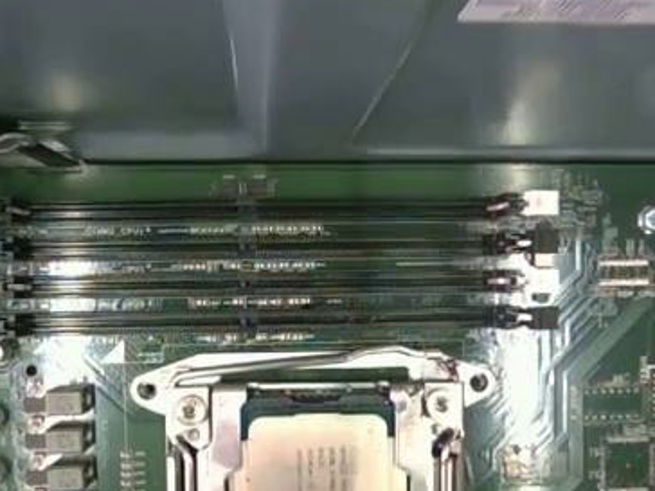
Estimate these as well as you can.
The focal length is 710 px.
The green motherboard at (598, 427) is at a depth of 21 centimeters.
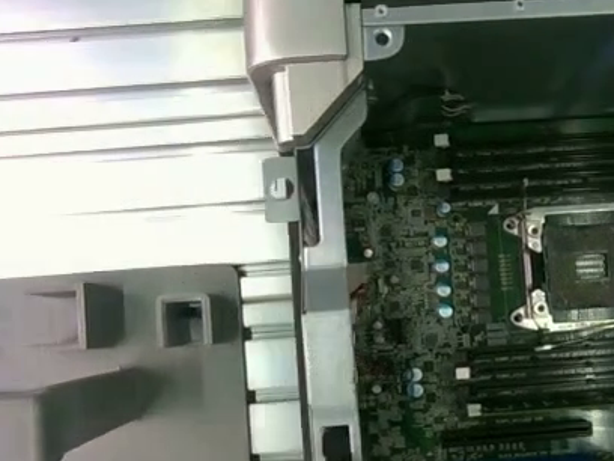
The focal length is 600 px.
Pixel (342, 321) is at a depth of 20 centimeters.
